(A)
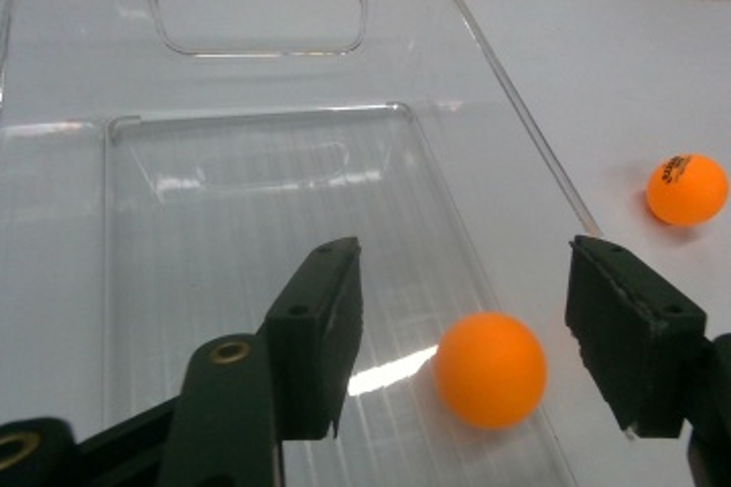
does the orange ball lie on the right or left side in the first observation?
right

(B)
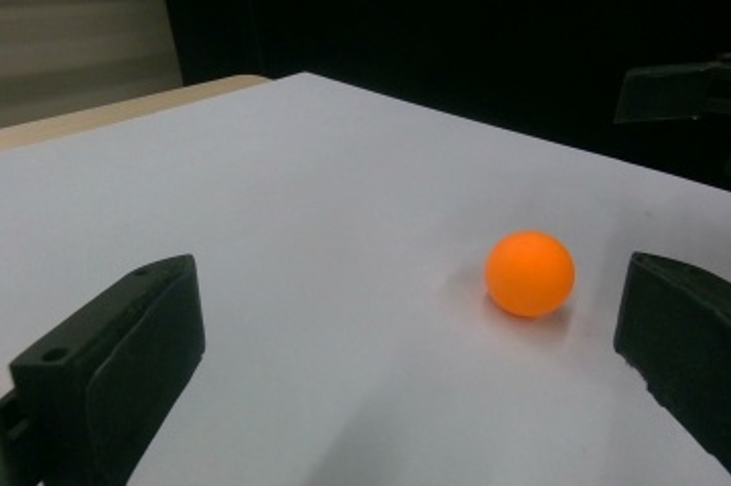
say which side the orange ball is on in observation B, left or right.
right

